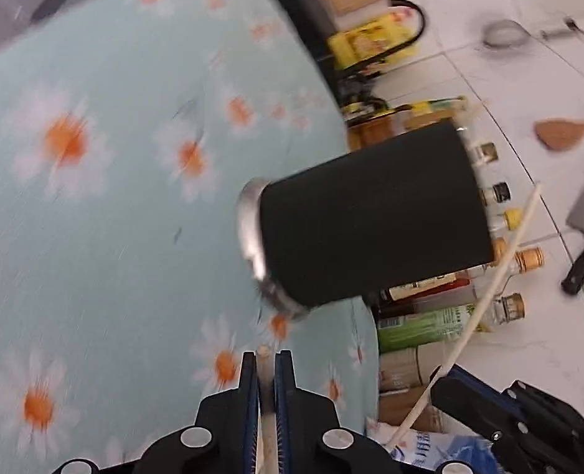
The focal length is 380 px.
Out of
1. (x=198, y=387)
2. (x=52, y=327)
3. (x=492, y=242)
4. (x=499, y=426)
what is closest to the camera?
(x=52, y=327)

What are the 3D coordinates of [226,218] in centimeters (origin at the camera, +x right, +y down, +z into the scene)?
(-4.5, -1.3, 26.0)

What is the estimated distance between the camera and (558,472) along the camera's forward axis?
0.117m

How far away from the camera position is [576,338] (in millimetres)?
392

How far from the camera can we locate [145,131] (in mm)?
208

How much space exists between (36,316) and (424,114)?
715 mm

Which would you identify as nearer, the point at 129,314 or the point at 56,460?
the point at 56,460

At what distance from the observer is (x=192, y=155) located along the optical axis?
9.61 inches

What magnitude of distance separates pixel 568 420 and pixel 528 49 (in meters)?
1.087

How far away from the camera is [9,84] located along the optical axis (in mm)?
127

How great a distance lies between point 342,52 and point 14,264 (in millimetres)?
1093

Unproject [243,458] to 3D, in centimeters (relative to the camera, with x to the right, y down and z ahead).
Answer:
(-1.0, 4.6, 7.1)

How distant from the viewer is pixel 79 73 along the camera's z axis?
0.556ft

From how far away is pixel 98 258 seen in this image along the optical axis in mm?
154

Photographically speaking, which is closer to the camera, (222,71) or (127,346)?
(127,346)

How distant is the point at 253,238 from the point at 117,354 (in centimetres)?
14.1

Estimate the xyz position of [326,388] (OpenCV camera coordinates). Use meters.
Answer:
(0.031, 0.132, 0.318)

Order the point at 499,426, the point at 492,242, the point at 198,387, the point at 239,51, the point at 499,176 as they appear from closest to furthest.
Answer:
the point at 499,426, the point at 198,387, the point at 492,242, the point at 239,51, the point at 499,176

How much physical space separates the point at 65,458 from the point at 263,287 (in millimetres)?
183

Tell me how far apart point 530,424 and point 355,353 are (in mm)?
251

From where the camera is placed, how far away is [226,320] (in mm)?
225

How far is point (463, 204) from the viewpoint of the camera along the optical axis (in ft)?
0.710

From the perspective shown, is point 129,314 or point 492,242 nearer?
point 129,314
